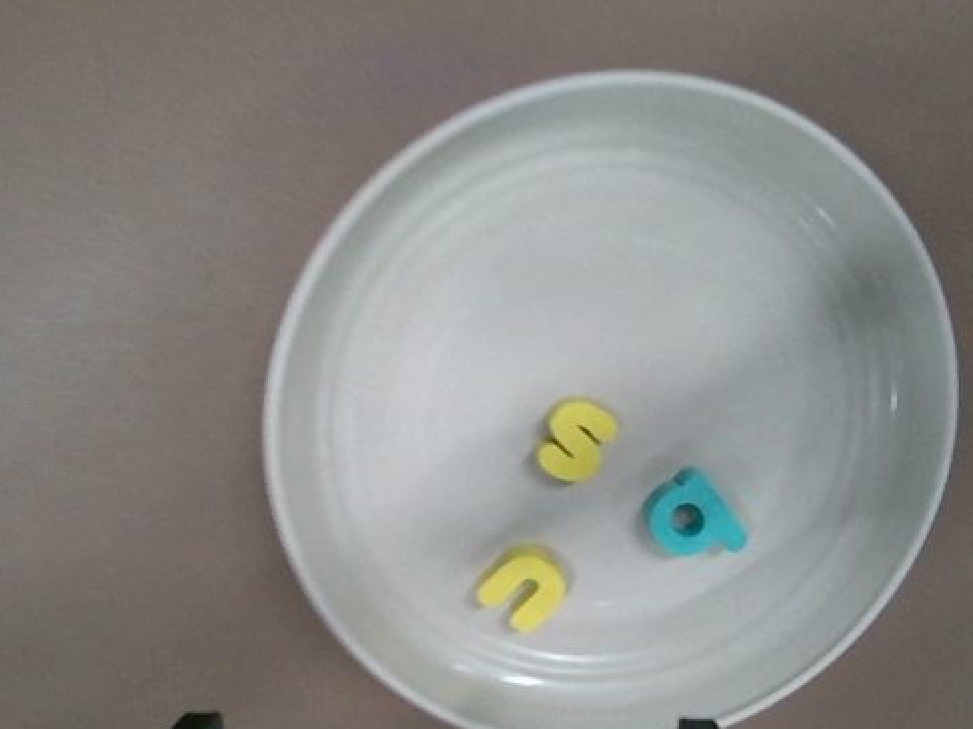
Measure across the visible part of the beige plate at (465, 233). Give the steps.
Actual size ≈ 19.8 cm
Edges: (276, 523), (943, 301)
Apparent size = √((943 - 276)² + (523 - 301)²) = 703 px
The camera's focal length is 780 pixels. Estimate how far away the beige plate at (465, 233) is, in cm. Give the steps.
Distance from the camera = focal length × actual size / apparent size = 780 × 19.8 / 703 = 22.0 cm
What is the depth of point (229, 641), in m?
0.256
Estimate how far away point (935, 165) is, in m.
0.232
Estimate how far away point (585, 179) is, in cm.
21.6
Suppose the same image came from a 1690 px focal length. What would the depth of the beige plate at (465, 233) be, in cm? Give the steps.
Distance from the camera = focal length × actual size / apparent size = 1690 × 19.8 / 703 = 47.6 cm
